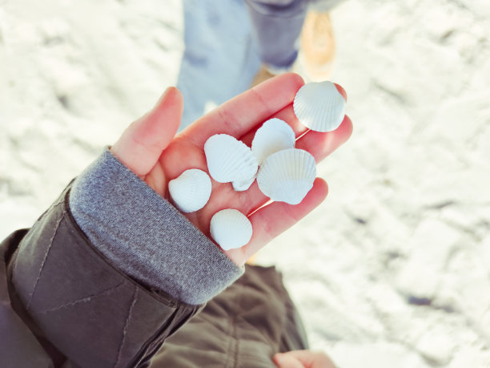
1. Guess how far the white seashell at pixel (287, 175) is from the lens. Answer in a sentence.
The white seashell at pixel (287, 175) sits 353 mm from the camera.
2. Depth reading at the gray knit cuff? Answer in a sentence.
The gray knit cuff lies at roughly 322 mm from the camera.
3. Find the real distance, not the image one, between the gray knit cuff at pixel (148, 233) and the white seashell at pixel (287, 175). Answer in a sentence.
The distance from the gray knit cuff at pixel (148, 233) to the white seashell at pixel (287, 175) is 89 mm.
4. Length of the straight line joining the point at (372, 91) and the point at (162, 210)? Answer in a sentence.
Taking depth into account, the point at (372, 91) and the point at (162, 210) are 226 mm apart.
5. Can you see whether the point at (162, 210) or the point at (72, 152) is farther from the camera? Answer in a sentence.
Between the point at (162, 210) and the point at (72, 152), the greater distance from the camera belongs to the point at (72, 152).
